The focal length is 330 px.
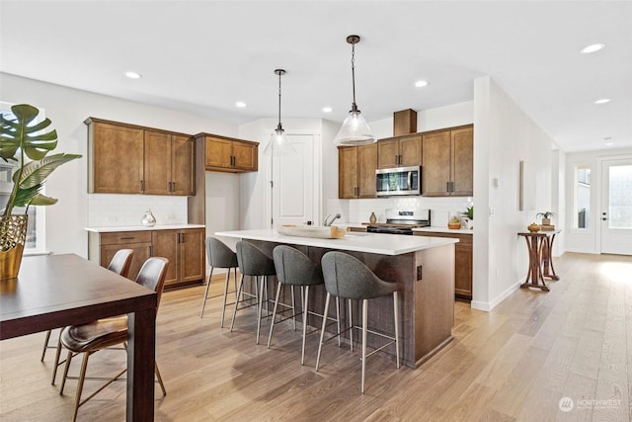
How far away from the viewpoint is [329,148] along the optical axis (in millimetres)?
5930

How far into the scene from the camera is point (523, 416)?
6.30ft

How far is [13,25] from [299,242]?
10.0ft

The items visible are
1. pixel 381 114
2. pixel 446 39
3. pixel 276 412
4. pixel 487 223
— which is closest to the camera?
pixel 276 412

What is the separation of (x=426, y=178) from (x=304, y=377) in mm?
3540

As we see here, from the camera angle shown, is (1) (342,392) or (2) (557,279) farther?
(2) (557,279)

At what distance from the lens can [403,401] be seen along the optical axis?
81.6 inches

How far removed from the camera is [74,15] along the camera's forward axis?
2693mm

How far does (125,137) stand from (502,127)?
5014 mm

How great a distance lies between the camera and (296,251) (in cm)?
265

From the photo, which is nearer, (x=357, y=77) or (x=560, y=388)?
(x=560, y=388)

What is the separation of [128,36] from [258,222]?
332 centimetres

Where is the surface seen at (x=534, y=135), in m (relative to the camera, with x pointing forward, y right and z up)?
(5.80, 3.82, 1.31)

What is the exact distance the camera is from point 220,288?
4.91m

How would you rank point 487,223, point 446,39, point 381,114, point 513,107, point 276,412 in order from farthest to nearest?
point 381,114
point 513,107
point 487,223
point 446,39
point 276,412

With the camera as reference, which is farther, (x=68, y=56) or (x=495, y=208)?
(x=495, y=208)

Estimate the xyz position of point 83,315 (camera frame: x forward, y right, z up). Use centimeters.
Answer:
(129, -90, -41)

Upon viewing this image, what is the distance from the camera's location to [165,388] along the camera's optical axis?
7.27 ft

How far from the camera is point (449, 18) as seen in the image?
2711mm

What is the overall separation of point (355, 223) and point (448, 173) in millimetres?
1921

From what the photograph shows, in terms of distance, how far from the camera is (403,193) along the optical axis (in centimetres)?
518

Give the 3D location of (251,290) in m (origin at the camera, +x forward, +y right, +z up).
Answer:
(3.97, -0.77, -0.95)

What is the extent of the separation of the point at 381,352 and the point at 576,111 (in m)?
5.04
